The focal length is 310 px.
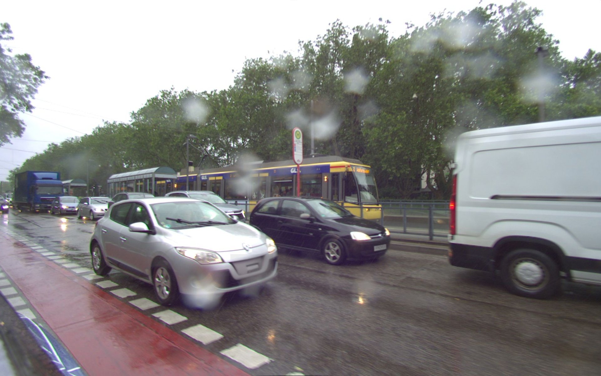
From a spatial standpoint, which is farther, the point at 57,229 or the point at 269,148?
the point at 269,148

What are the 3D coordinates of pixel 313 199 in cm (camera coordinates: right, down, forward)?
(90, 60, 1563)

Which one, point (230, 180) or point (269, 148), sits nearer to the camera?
point (230, 180)

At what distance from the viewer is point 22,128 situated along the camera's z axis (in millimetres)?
33361

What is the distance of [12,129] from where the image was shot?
104ft

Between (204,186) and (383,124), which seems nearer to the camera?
(204,186)

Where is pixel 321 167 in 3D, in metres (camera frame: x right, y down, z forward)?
(1.19, -0.88, 14.59)

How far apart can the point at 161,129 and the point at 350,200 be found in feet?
145

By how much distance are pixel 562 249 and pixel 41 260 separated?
10317 millimetres

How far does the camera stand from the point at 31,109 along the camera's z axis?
29182mm

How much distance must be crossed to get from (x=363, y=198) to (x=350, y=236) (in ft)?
27.8

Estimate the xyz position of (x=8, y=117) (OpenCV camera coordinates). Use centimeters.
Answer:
(-2887, -676, 3142)

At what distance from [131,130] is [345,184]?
61.6m

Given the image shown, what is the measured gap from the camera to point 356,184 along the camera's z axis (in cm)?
1460

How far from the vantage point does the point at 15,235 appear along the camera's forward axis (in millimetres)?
13122

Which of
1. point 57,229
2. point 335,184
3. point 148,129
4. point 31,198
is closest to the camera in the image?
point 335,184

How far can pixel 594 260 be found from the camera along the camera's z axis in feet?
12.7

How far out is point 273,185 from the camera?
16506mm

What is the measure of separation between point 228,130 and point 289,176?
978 inches

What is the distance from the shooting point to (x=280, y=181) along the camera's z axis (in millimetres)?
16454

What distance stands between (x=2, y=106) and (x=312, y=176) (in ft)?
125

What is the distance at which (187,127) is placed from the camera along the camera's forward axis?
47.2 metres

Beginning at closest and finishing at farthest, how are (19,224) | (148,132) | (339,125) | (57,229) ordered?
(57,229)
(19,224)
(339,125)
(148,132)
